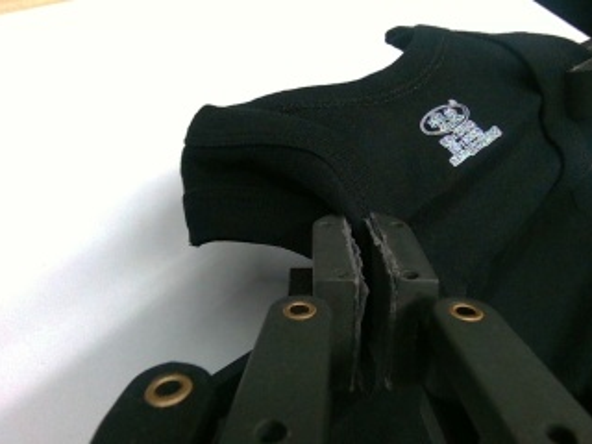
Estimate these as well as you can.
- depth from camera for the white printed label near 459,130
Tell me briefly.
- Somewhere near 14.1 cm.
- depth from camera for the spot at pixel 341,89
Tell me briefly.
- Somewhere near 13.8 cm.
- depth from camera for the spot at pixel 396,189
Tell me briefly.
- Somewhere near 12.0 cm.
